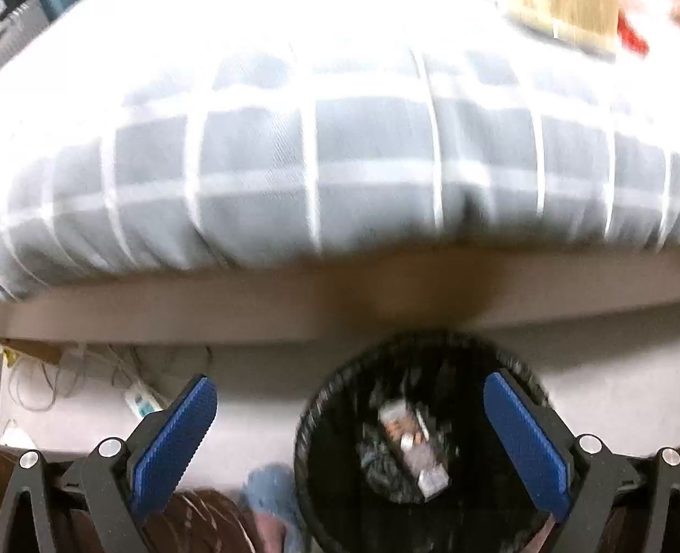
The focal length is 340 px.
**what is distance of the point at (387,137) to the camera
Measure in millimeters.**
117 mm

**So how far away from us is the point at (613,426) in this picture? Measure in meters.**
0.480 m

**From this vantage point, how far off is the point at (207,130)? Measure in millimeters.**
118 mm

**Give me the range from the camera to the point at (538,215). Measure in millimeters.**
125 mm

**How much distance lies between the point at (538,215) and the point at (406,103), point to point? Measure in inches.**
2.8 in

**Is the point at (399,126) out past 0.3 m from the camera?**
no

